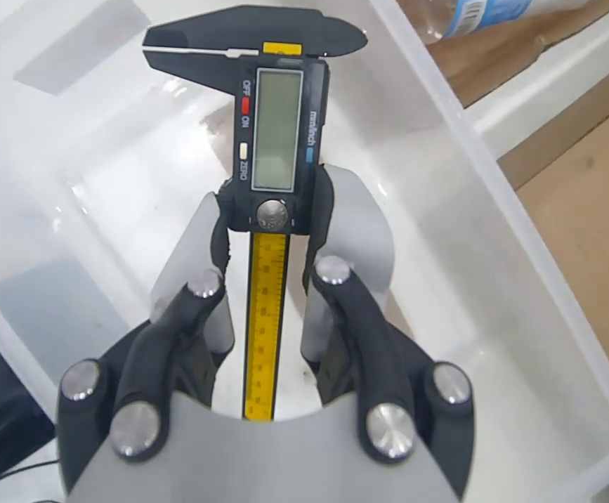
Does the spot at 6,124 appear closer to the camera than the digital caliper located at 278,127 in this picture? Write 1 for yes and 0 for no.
0
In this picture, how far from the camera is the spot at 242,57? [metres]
0.098m
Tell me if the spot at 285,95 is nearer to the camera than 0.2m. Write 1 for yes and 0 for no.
1
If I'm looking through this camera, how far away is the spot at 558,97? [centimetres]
22.3cm
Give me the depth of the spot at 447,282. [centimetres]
23.7cm
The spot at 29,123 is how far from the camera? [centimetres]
14.9cm
